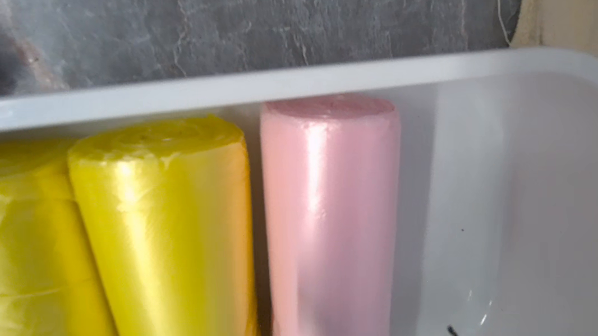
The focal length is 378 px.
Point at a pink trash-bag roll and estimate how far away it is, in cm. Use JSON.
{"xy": [330, 237], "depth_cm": 11.0}
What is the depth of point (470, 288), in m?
0.19
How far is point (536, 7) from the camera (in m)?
0.15
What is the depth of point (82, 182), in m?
0.10
